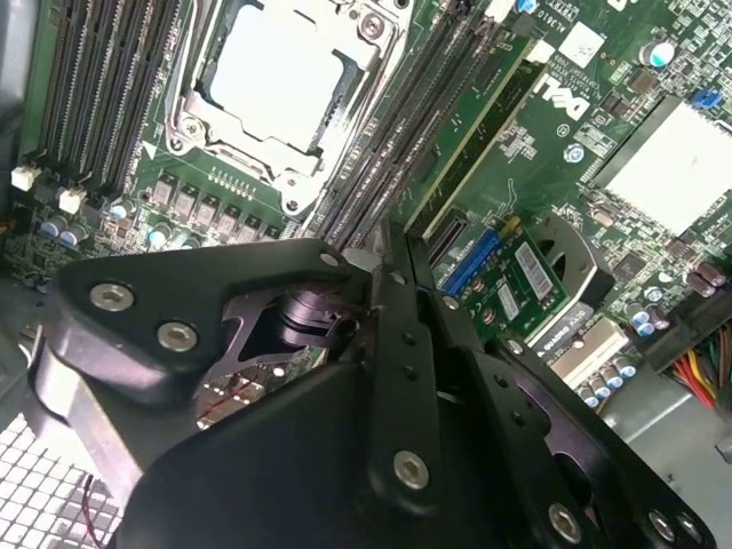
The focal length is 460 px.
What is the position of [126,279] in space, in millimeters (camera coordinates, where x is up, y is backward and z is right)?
(-1, -78, -41)

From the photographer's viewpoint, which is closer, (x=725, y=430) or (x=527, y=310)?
(x=527, y=310)

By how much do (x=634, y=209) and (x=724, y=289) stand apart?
5.8cm

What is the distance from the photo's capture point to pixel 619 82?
0.175m

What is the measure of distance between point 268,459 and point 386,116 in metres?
0.152

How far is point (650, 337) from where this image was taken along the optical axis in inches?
9.04

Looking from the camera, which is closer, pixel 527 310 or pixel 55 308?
pixel 55 308

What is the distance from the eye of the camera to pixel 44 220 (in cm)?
21.9

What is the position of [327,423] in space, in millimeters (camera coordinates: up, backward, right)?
(-25, -75, -6)

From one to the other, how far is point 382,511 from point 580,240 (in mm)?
128

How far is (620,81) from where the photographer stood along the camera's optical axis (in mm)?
175

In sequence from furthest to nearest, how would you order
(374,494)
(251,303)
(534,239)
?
(534,239)
(251,303)
(374,494)

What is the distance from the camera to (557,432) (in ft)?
0.346

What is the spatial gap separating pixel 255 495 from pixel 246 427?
0.011 metres

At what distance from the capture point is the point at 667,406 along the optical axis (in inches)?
8.94

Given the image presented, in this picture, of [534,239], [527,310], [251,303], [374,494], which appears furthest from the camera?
[534,239]

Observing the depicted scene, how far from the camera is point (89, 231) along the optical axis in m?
0.221

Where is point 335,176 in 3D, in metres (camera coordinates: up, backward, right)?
(0.041, -0.199, -0.013)

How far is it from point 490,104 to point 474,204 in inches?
2.13

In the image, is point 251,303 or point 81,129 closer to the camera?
point 251,303

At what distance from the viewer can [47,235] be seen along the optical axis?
0.731 feet

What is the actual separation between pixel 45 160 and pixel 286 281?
6.29 inches

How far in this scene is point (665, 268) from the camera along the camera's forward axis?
0.708ft
